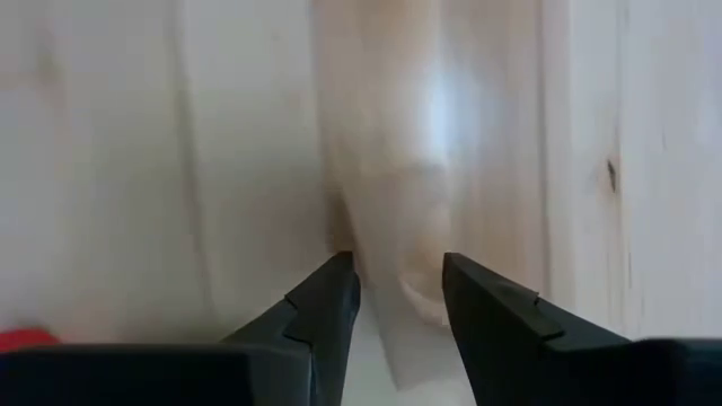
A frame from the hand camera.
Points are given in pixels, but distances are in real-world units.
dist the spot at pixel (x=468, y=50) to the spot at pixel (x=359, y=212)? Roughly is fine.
7 centimeters.
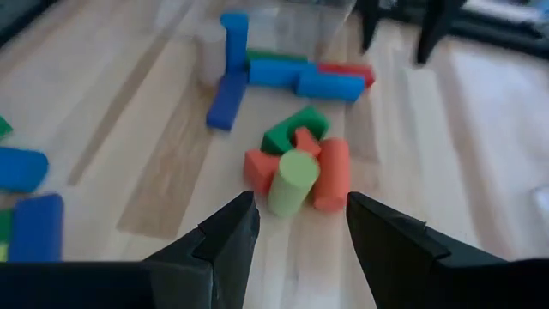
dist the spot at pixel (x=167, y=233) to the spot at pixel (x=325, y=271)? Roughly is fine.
13 centimeters.
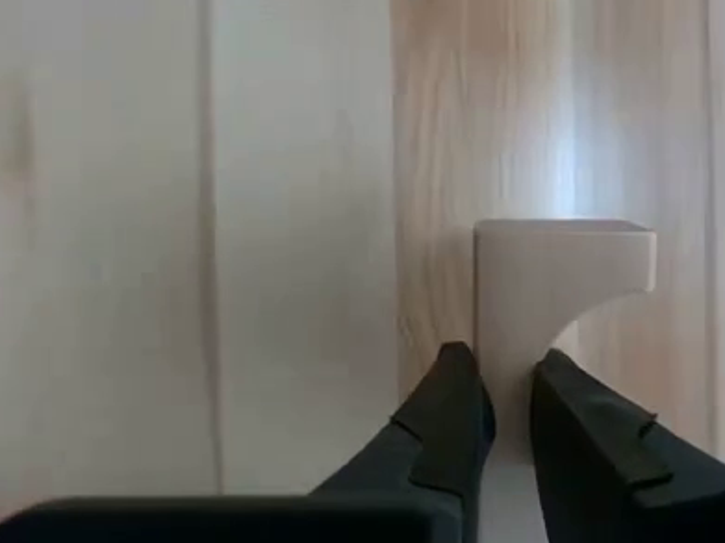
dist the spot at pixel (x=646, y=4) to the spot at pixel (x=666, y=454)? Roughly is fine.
12 centimeters.
